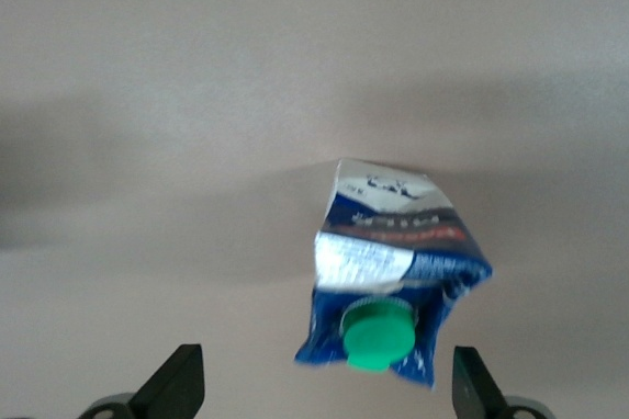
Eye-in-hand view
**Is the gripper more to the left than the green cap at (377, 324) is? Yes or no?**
Yes

